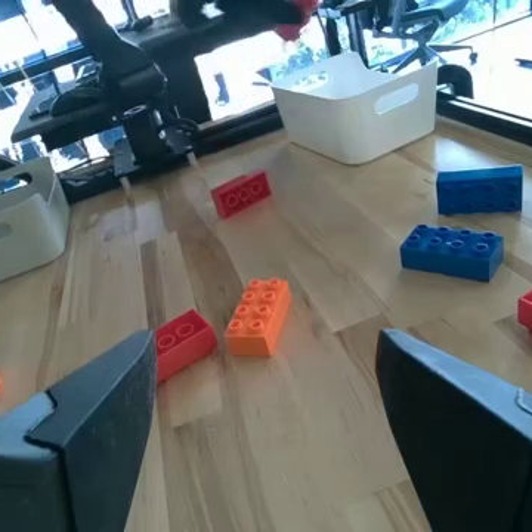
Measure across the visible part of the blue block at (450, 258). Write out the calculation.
Actual span ≈ 3.5 cm
Opposite edges: (449, 275), (454, 230)
Span in pixels = √((454 - 449)² + (275 - 230)²) = 45 px
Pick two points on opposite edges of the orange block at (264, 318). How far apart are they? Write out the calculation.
Actual span ≈ 3.7 cm
Opposite edges: (235, 309), (282, 325)
Span in pixels = √((282 - 235)² + (325 - 309)²) = 50 px
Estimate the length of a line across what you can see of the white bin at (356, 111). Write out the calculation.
Actual span ≈ 19.7 cm
Opposite edges: (286, 132), (436, 78)
Span in pixels = √((436 - 286)² + (132 - 78)²) = 159 px
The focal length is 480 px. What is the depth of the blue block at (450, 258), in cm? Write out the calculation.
Depth = focal length · actual span / span in pixels = 480 · 3.5 / 45 = 37.3 cm
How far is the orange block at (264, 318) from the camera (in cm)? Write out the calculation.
Depth = focal length · actual span / span in pixels = 480 · 3.7 / 50 = 35.5 cm
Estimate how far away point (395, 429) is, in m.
0.095
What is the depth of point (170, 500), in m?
0.265
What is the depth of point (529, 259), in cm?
33.9
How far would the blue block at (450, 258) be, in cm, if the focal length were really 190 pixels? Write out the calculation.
Depth = focal length · actual span / span in pixels = 190 · 3.5 / 45 = 14.8 cm
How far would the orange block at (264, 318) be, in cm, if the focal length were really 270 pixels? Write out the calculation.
Depth = focal length · actual span / span in pixels = 270 · 3.7 / 50 = 20.0 cm
